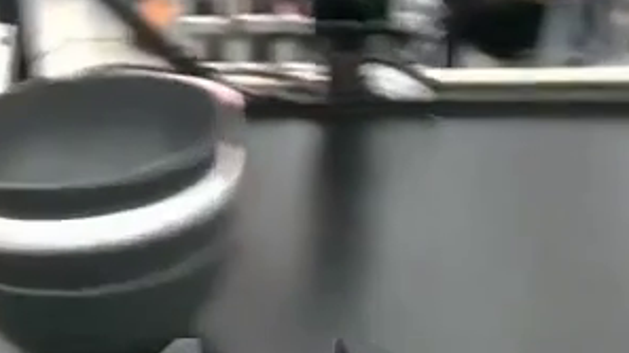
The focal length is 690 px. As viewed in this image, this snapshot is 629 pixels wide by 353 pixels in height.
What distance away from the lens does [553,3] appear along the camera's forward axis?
2745 mm

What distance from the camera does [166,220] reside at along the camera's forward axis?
0.961 feet

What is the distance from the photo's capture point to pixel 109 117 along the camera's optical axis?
15.59 inches

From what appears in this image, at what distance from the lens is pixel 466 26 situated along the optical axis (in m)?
2.491

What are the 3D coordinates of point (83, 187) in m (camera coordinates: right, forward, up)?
(-0.096, 0.277, -0.004)

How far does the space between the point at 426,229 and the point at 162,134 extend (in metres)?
0.213

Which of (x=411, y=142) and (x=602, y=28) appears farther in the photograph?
(x=602, y=28)

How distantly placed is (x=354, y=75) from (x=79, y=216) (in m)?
0.504

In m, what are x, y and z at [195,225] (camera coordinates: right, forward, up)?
(-0.053, 0.303, -0.022)

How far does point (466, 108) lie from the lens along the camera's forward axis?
773mm

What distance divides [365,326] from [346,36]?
41.0cm

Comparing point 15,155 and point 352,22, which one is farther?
point 352,22

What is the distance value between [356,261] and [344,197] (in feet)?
0.333

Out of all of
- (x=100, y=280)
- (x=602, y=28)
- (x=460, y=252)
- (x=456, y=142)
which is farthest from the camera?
(x=602, y=28)

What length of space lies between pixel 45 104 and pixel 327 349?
0.211 meters

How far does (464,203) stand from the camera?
0.551 m

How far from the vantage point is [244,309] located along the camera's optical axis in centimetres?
40.5

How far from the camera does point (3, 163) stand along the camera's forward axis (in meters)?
0.354

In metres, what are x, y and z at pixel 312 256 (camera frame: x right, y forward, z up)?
(-0.003, 0.468, -0.055)

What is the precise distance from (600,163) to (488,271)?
0.732ft

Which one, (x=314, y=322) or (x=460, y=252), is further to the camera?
(x=460, y=252)

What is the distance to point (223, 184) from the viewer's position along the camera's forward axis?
0.317 meters

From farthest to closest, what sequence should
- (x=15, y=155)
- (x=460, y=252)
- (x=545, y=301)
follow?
(x=460, y=252)
(x=545, y=301)
(x=15, y=155)
